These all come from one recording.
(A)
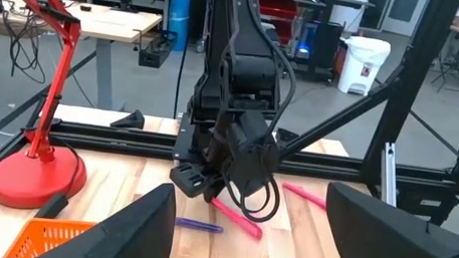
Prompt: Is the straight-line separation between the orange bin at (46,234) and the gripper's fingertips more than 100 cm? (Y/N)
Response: N

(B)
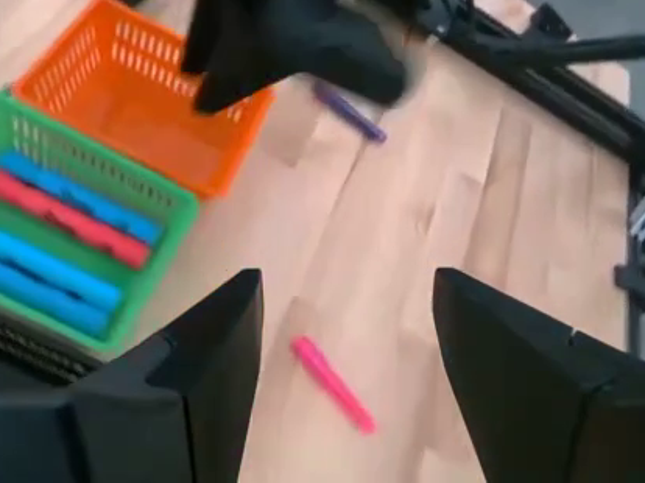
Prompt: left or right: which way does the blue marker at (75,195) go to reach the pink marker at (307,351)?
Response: right

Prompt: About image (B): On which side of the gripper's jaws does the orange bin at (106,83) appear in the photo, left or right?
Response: left

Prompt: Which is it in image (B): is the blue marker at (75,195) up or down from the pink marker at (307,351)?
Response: up

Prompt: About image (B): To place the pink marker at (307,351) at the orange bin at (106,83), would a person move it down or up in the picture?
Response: up

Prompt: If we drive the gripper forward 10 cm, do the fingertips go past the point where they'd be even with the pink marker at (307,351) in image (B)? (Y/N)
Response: N

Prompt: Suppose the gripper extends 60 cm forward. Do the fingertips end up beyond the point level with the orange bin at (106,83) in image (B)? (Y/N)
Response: Y

